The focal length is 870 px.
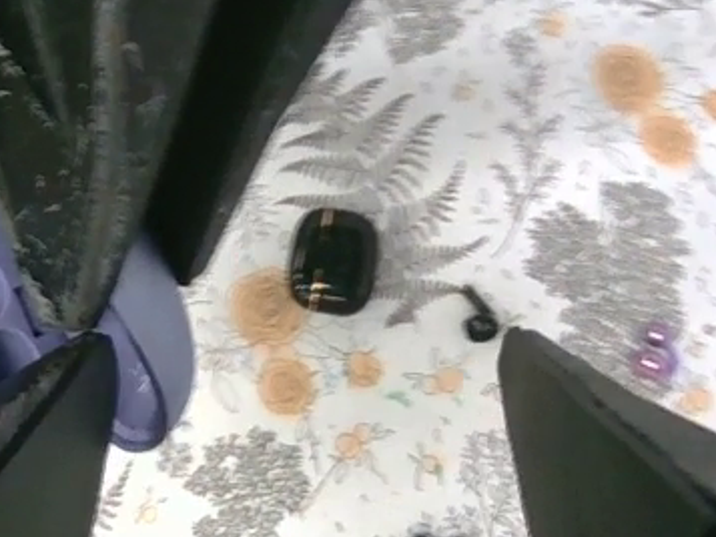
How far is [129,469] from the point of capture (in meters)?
0.421

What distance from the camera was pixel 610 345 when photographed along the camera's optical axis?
461mm

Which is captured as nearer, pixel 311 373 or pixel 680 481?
pixel 680 481

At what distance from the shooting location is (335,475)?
1.419 feet

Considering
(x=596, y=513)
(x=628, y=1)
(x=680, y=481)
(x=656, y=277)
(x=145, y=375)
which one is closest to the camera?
(x=680, y=481)

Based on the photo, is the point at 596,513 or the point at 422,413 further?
the point at 422,413

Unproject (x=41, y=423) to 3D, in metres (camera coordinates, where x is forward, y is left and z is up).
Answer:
(0.112, 0.042, -0.020)

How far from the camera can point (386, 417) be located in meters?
0.441

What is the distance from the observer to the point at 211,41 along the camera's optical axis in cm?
13.1

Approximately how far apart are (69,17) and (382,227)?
1.149 ft

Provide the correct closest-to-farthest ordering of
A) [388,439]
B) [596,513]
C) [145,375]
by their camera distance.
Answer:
[596,513] < [145,375] < [388,439]

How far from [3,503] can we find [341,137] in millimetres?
380

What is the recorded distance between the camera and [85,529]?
0.134 m

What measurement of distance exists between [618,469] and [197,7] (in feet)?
0.241

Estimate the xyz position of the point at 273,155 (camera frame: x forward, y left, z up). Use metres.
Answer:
(0.460, 0.046, 0.060)

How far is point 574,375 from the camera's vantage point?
119 millimetres

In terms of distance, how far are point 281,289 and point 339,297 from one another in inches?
1.37

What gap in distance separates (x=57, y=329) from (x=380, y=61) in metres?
0.361

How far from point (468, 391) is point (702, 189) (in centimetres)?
17.4

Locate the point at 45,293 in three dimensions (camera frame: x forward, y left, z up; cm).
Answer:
(14.0, 5.1, -0.4)

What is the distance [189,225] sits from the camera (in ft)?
0.500

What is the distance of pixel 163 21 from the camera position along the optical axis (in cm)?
10.2

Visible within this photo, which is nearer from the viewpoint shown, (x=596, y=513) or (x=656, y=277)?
(x=596, y=513)
